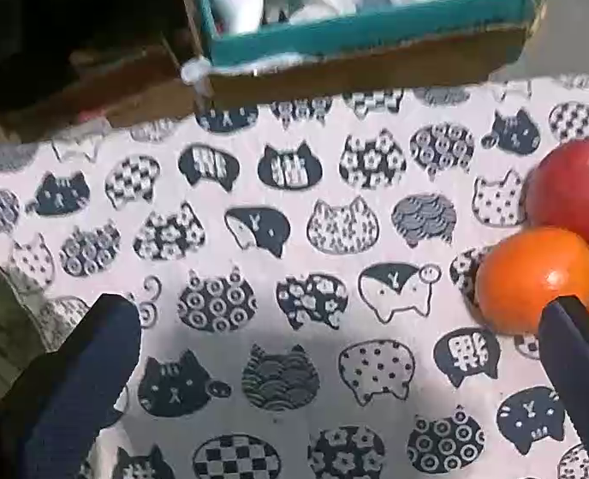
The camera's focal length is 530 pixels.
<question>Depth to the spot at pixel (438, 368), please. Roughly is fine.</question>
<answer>Roughly 27 cm from the viewpoint.</answer>
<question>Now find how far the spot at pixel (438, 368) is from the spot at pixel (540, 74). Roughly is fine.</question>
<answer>About 79 cm.</answer>
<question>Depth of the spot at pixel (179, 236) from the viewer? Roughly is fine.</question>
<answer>29 cm or so.</answer>
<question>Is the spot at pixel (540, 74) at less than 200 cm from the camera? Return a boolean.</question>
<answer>True</answer>
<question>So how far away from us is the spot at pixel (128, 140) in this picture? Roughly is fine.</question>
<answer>Roughly 33 cm from the viewpoint.</answer>
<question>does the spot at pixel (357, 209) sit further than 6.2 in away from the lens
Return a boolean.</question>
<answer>True</answer>
